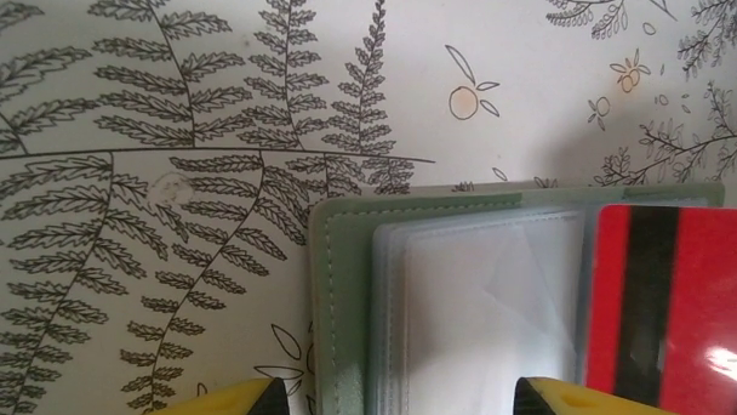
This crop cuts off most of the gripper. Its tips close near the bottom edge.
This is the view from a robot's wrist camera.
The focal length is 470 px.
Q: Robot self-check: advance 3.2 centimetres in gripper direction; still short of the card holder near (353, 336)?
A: no
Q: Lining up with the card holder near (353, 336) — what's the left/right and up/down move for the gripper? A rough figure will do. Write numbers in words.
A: left by one centimetre, up by zero centimetres
